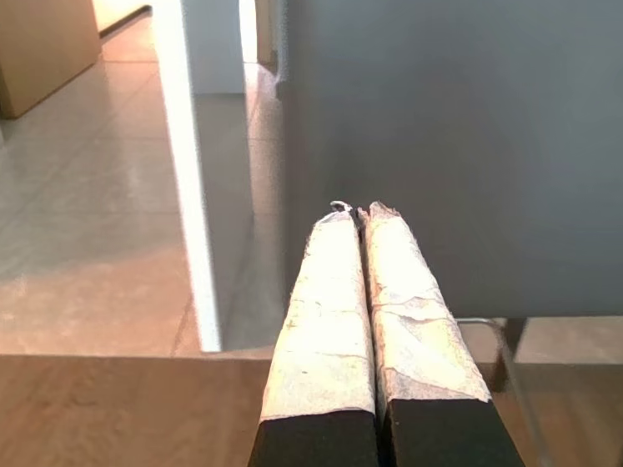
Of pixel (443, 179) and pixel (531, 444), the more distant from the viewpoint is pixel (531, 444).
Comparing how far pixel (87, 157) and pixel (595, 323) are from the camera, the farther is pixel (87, 157).
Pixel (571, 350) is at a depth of 113.1 centimetres.
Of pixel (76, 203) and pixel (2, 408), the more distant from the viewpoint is pixel (76, 203).
